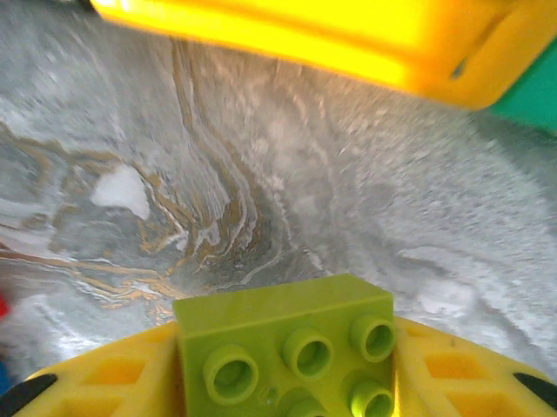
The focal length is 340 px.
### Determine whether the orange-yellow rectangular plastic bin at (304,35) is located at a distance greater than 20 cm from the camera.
Nope

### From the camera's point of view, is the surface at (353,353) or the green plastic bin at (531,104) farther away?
The green plastic bin at (531,104) lies farther out.

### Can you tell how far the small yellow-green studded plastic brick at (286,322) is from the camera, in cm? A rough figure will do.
Estimated at 7 cm.

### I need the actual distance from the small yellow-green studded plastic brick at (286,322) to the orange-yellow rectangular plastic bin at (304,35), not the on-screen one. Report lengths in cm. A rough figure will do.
roughly 8 cm

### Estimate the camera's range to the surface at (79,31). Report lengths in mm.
Its depth is about 122 mm.

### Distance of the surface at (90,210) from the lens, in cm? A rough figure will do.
Depth: 13 cm.

